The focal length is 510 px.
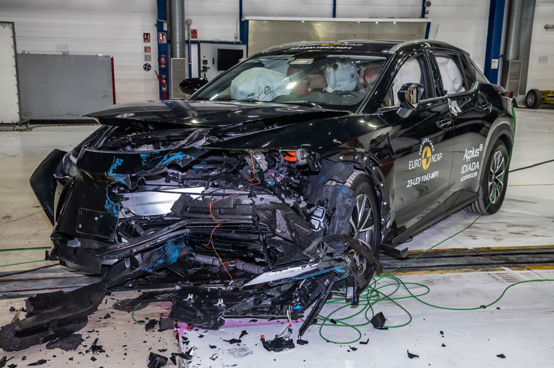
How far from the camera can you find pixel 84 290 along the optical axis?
3.01m

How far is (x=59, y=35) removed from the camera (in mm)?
15172

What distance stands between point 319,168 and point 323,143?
15 cm

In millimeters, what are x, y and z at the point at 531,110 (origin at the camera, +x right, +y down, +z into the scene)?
(9250, -2663, 18547)

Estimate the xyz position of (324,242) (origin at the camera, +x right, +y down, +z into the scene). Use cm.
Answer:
(26, 32, 277)

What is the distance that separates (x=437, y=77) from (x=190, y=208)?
2377 mm

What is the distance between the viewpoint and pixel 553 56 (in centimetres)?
2009

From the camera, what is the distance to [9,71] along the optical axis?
13.2m

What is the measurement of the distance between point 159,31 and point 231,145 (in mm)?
14097

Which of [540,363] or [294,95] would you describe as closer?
[540,363]

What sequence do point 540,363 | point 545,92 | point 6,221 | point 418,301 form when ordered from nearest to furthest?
point 540,363 < point 418,301 < point 6,221 < point 545,92

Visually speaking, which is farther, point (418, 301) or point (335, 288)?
point (418, 301)

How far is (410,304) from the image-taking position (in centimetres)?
330

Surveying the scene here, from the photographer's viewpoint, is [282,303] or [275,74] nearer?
[282,303]

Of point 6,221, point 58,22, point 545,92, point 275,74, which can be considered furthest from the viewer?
point 545,92

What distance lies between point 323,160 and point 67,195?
157cm

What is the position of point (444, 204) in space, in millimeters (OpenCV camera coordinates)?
(1365, 167, 4148)

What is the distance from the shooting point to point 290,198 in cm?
287

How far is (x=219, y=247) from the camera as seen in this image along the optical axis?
292cm

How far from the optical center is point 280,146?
262cm

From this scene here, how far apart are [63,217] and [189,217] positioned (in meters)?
0.78

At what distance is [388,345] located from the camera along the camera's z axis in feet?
9.11

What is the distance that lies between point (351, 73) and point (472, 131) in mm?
1358
